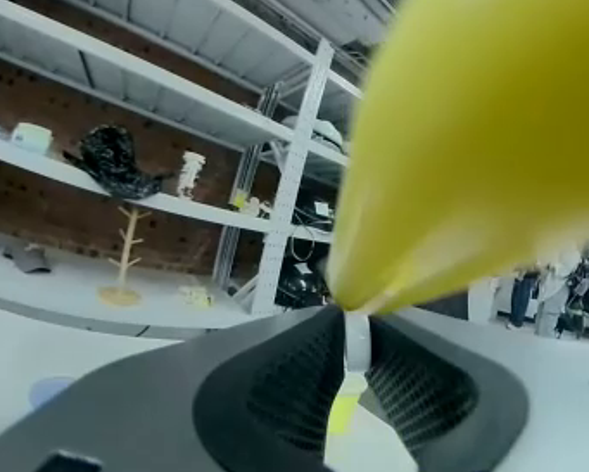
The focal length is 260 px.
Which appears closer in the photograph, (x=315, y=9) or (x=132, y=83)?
(x=132, y=83)

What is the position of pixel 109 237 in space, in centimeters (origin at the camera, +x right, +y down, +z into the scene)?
(-103.0, 4.8, 137.9)

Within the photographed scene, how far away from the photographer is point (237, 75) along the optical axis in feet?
4.876

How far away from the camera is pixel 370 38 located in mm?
1579

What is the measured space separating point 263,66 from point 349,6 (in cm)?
79.5

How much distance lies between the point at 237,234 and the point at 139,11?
1.385 m

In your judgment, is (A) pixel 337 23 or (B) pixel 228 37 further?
(A) pixel 337 23

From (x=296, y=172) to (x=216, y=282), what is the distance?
86.0cm

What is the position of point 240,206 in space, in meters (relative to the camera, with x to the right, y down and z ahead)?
(-0.260, -0.136, 1.270)

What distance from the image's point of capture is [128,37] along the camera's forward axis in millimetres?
1136

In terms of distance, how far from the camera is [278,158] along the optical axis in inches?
49.11

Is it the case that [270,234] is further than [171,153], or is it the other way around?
[171,153]

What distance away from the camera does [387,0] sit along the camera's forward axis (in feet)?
3.900

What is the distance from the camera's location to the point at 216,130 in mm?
1375

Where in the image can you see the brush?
(517, 102)

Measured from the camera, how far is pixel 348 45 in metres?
1.755

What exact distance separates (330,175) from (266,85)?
773 millimetres

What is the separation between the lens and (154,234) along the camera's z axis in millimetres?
1499
